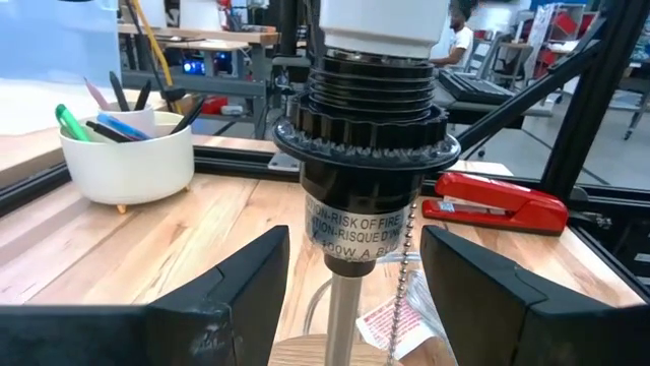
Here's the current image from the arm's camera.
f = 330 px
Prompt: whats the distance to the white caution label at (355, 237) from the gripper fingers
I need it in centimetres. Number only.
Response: 1

